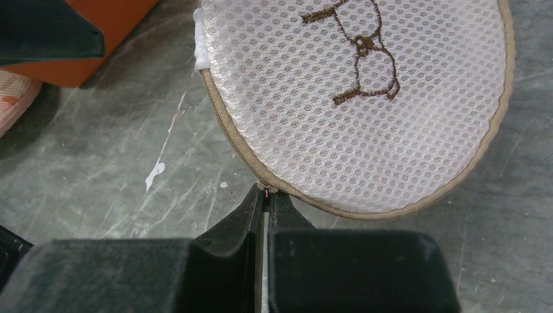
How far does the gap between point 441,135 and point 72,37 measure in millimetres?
179

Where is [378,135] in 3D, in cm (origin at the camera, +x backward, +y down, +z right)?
(-14.1, -1.0, 4.8)

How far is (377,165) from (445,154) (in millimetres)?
37

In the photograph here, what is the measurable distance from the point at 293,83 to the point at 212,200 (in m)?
0.169

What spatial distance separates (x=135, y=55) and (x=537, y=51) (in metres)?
0.402

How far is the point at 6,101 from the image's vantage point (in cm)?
33.3

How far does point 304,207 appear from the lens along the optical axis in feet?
0.792

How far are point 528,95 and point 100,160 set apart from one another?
0.412 m

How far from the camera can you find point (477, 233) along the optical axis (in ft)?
0.653

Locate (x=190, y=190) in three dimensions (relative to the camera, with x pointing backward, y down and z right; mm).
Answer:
(-277, 34, -89)

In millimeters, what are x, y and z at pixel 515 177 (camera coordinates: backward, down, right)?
(-200, 16, 167)

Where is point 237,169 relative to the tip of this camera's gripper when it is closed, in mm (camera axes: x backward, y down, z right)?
(-118, -5, -36)

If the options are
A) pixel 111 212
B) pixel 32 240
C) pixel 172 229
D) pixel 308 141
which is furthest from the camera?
pixel 32 240

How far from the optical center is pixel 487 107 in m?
0.145

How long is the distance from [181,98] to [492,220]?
0.301 meters

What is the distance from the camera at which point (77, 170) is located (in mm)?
329

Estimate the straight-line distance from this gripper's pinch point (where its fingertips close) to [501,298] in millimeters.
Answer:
175

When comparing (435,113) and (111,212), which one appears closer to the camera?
(435,113)

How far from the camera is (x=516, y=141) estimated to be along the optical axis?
0.206 m

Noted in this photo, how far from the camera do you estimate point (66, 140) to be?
13.68 inches

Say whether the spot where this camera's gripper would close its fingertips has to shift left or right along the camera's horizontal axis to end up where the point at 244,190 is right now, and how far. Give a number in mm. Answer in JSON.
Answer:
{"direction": "left", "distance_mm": 29}

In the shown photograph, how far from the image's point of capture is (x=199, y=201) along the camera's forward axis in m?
0.271

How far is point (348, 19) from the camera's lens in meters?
0.140

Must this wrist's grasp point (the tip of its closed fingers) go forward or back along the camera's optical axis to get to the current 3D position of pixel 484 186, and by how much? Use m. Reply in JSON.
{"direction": "forward", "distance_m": 0.055}

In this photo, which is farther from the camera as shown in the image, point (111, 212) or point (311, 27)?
point (111, 212)

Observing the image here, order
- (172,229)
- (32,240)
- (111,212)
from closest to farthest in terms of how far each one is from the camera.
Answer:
(172,229)
(111,212)
(32,240)

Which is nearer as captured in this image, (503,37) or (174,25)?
(503,37)
